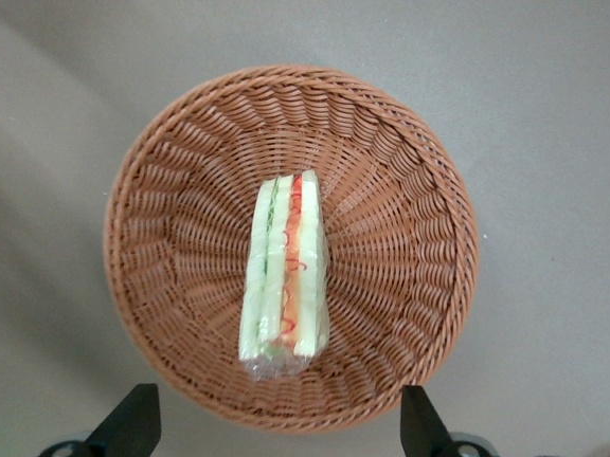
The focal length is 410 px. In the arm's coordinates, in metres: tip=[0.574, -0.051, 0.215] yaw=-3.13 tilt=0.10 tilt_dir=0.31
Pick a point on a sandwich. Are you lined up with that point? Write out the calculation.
Sandwich: pixel (284, 277)
Where the gripper would land: (309, 310)
Error right in the image ≈ -0.018 m
Error up in the image ≈ 0.018 m
Image right, in the arm's axes = (cos(yaw), sin(yaw)) = (cos(-3.13), sin(-3.13)) = (-1.000, -0.012)
Image up, in the arm's axes = (-sin(yaw), cos(yaw)) = (0.012, -1.000)
Move = error right × image right + error up × image up = -0.018 × (-1.000, -0.012) + 0.018 × (0.012, -1.000) = (0.018, -0.018) m
Target = tip + move = (0.574, -0.051) + (0.018, -0.018) = (0.592, -0.069) m
Distance to move = √(0.018² + (-0.018)²) = 0.025 m
Lined up (within 0.02 m)? 0.025 ≥ 0.02, so no
